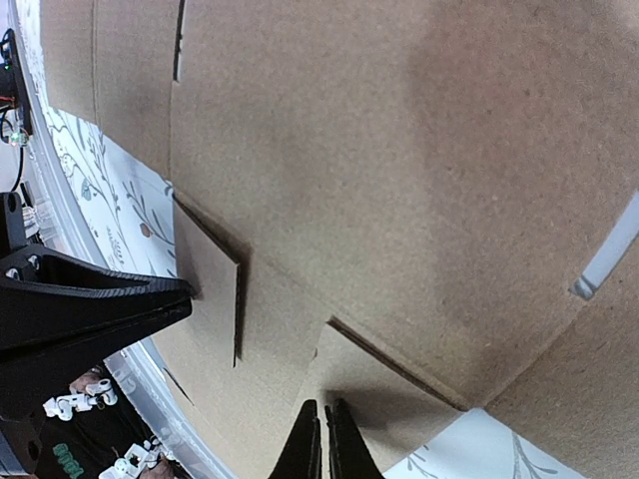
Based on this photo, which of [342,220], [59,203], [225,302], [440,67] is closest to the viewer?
[440,67]

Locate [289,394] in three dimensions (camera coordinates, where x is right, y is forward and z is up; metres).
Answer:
(-0.011, 0.107, -0.053)

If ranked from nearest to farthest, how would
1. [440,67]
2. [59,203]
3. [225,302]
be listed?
[440,67] < [225,302] < [59,203]

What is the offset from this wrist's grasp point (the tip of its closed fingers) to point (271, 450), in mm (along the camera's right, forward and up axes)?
(-26, 53, -54)

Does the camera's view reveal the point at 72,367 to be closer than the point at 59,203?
Yes

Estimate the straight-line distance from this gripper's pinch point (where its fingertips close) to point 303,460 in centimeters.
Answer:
3.2

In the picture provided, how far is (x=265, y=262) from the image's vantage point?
87mm

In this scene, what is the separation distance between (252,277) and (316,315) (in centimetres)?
2.3

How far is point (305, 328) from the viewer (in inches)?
3.44

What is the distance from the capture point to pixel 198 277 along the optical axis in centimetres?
11.2

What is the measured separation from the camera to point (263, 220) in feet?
0.267

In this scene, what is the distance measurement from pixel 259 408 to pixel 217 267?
0.227ft

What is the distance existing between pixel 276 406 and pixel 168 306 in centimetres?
5.5

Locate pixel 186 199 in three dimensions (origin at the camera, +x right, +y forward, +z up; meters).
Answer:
(-0.043, 0.102, 0.012)

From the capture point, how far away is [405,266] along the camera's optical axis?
6.1cm

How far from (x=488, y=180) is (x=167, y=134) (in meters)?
0.092

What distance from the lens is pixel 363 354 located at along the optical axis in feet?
0.249

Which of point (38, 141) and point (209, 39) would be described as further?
point (38, 141)

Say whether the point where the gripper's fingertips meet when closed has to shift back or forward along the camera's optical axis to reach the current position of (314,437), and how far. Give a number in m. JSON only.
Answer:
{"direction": "back", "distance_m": 0.021}

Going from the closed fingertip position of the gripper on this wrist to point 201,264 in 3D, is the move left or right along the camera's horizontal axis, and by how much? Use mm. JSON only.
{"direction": "left", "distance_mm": 41}

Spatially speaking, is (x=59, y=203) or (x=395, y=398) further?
(x=59, y=203)

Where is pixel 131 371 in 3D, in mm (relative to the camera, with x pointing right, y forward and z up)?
(-223, 336, -157)

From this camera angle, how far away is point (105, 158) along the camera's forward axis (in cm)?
14.2

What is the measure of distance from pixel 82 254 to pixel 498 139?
34.5cm

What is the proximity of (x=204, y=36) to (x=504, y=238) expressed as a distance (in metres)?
0.078

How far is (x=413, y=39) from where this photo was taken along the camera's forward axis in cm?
4.4

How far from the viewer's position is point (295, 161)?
0.068 meters
